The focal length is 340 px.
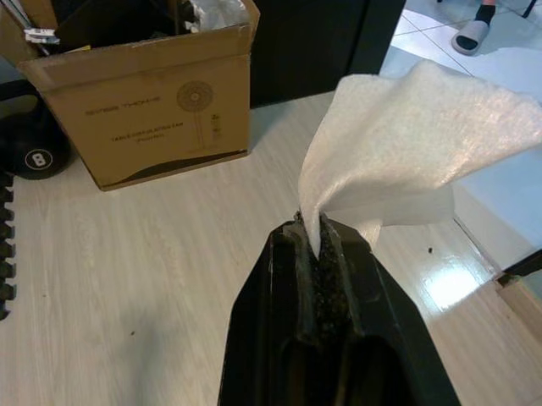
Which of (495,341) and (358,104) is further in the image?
(495,341)

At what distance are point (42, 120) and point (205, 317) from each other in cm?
61.2

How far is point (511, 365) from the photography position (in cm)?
72.2

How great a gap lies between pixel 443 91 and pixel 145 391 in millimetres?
747

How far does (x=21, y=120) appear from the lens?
81.4 centimetres

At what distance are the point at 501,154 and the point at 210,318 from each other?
724mm

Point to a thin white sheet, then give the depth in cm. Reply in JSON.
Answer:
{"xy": [406, 144], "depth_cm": 8.9}

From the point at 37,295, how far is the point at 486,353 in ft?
3.18

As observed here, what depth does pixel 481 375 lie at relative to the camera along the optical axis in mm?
708

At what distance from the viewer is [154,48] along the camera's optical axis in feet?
2.02

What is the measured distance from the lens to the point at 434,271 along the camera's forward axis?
0.82 m

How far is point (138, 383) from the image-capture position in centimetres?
66.3

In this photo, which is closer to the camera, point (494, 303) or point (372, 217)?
point (372, 217)

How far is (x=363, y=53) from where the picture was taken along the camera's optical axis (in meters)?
1.09

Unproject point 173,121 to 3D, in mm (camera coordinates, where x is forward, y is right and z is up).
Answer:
(777, -221, 179)

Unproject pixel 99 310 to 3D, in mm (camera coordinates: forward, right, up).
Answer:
(732, -366, -236)

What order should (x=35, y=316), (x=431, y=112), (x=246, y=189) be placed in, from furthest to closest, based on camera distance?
(x=246, y=189), (x=35, y=316), (x=431, y=112)

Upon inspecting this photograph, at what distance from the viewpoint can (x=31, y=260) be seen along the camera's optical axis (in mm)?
781
